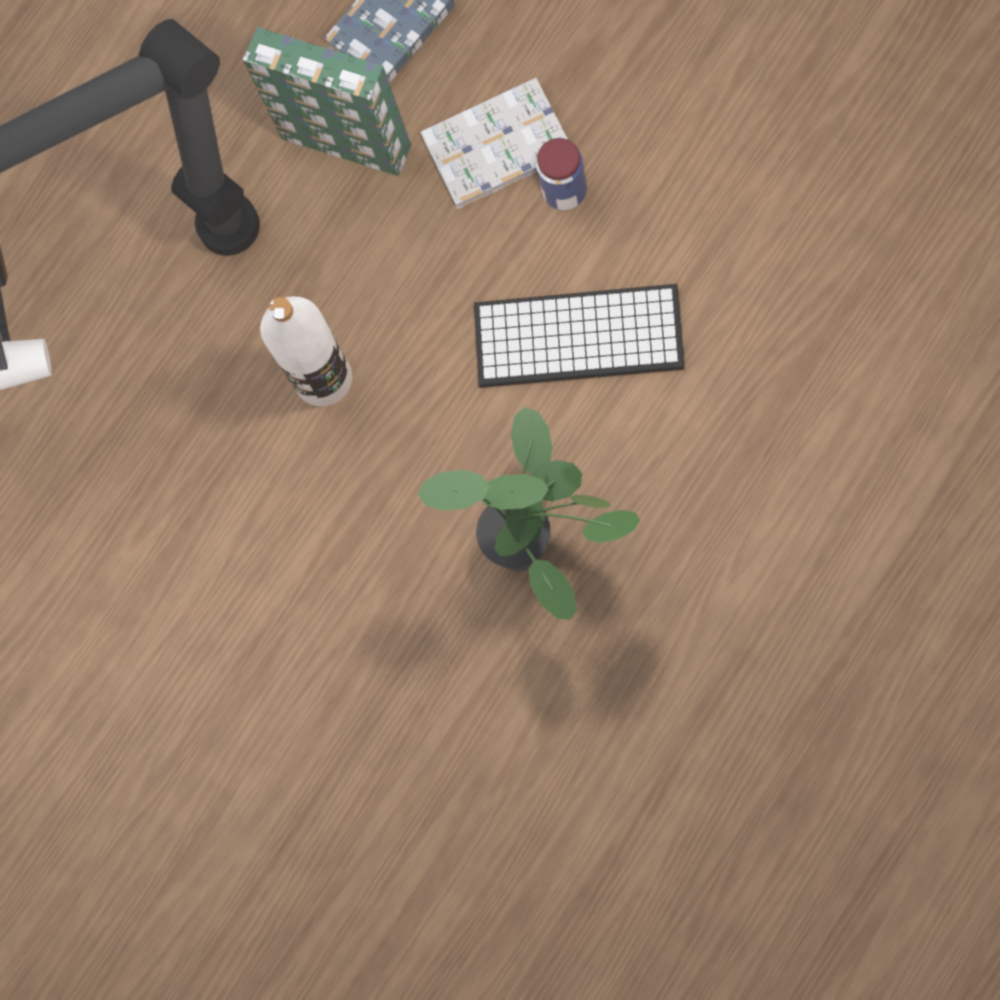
<question>Quick check: how far is the book @ (492, 142) from the jar @ (561, 173) (m)?</question>
<answer>0.18</answer>
<question>Guess how far the bottle @ (306, 350) is from the lens. I need it in m.</question>
<answer>2.94</answer>
<question>Find the distance between the bottle @ (306, 350) and the surface at (623, 732). I need it in m.</question>
<answer>0.69</answer>
<question>What depth does the camera see the surface at (293, 238) at (m)?</question>
<answer>3.24</answer>
<question>Depth estimate for the book @ (492, 142), please. I need it in m.</question>
<answer>3.22</answer>
<question>Please report the distance between the lens and the surface at (579, 312). I need it in m.</question>
<answer>3.14</answer>
<question>Depth reading at the keyboard @ (578, 335) (m)?</question>
<answer>3.13</answer>
<question>I'm wondering how far the keyboard @ (578, 335) is from the surface at (380, 46). I need it in m.</question>
<answer>0.56</answer>
